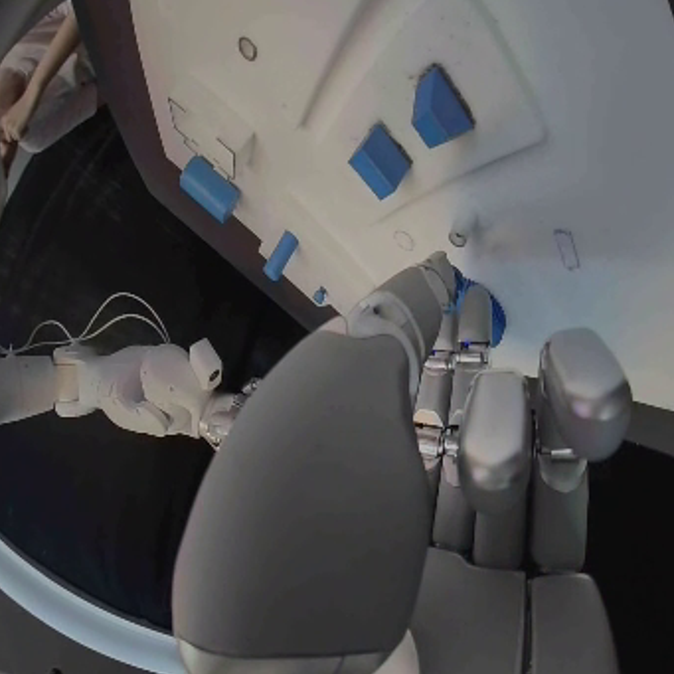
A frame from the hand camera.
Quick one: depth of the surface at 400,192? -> ~13.2 centimeters
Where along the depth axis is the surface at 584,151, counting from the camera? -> ~6.1 centimeters
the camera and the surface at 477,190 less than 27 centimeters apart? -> Yes
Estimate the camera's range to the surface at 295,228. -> ~25.2 centimeters
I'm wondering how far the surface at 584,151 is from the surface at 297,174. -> ~17.6 centimeters
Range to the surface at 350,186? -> ~15.4 centimeters
